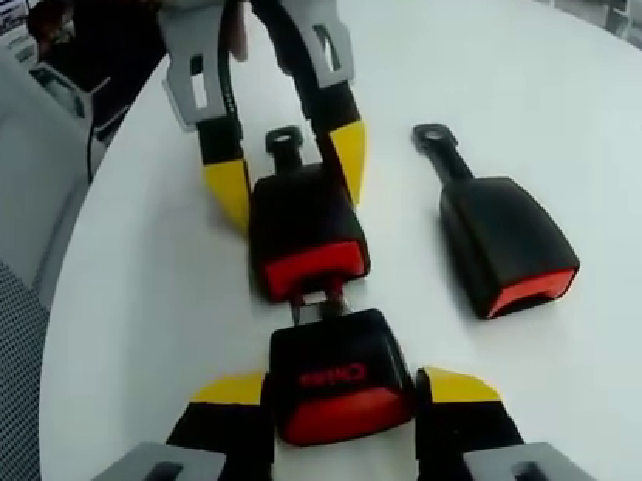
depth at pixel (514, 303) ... 13.3 cm.
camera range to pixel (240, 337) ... 14.8 cm.
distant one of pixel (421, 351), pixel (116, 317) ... Pixel (116, 317).
